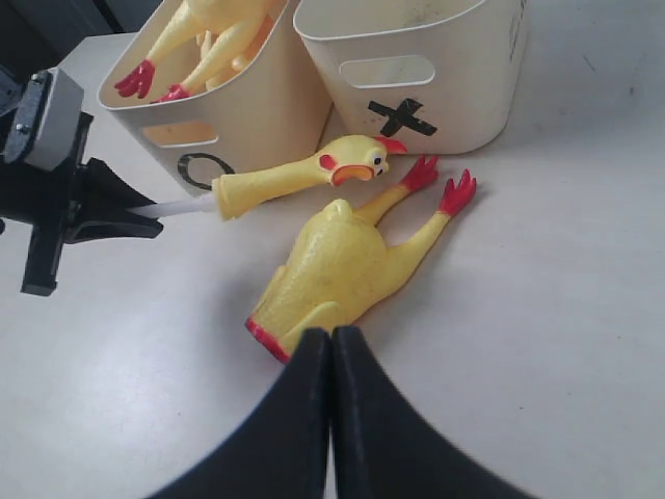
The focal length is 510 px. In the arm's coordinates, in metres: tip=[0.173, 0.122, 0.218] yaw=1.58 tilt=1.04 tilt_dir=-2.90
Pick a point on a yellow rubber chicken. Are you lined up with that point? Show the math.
Yellow rubber chicken: pixel (340, 270)
Spot straight below the gripper: below the image
Gap right in the image ≈ -0.060 m
Gap up in the image ≈ 0.148 m
Image right, in the arm's axes = (cos(yaw), sin(yaw)) = (cos(1.58), sin(1.58)) = (-0.009, 1.000)
Image up, in the arm's axes = (-sin(yaw), cos(yaw)) = (-1.000, -0.009)
Move = gap right × image right + gap up × image up = -0.060 × (-0.009, 1.000) + 0.148 × (-1.000, -0.009) = (-0.147, -0.061) m
Goal = tip + move = (0.173, 0.122) + (-0.147, -0.061) = (0.026, 0.061) m
Length of the move = √((-0.147)² + (-0.061)²) = 0.159 m
Lined up (within 0.02 m)? 0.159 ≥ 0.02, so no
